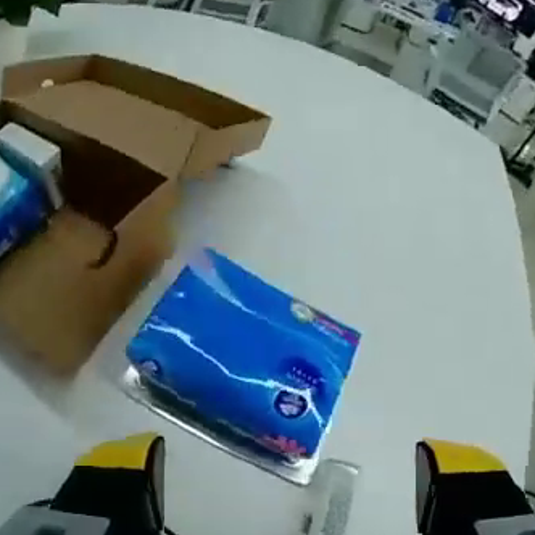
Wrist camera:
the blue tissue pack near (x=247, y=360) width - 13cm
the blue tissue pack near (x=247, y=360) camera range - 20cm
